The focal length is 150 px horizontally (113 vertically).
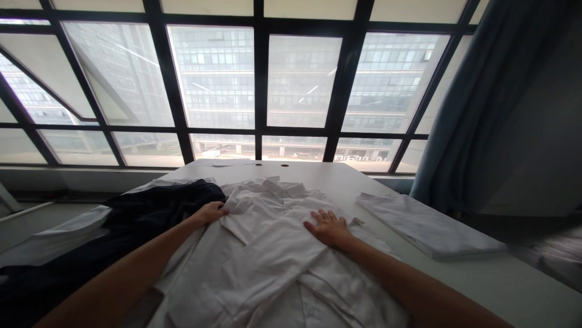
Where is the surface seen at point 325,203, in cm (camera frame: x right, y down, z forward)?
(13.0, 20.3, 59.0)

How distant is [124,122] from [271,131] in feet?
6.056

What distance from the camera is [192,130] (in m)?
1.407

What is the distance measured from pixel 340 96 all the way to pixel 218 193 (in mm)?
1627

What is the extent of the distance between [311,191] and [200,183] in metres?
0.486

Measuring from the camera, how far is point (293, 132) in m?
1.624

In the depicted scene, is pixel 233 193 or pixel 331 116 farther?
pixel 331 116

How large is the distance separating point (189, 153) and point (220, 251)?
172.2 cm

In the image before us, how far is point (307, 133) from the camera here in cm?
165.3

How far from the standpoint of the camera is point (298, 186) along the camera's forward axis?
2.196 ft

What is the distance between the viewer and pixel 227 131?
1.552m

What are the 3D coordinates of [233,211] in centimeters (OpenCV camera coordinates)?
(-19.4, 21.2, 46.8)

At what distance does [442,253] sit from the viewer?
15.74 inches

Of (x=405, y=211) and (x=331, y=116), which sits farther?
(x=331, y=116)

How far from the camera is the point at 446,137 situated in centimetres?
169.8

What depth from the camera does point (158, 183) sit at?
0.605 m

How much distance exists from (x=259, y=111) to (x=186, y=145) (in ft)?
3.158

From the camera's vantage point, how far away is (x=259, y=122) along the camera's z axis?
149.1 cm

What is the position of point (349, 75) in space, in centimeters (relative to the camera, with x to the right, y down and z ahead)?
(54.4, -112.4, 148.8)

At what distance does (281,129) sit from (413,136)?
1.531 meters
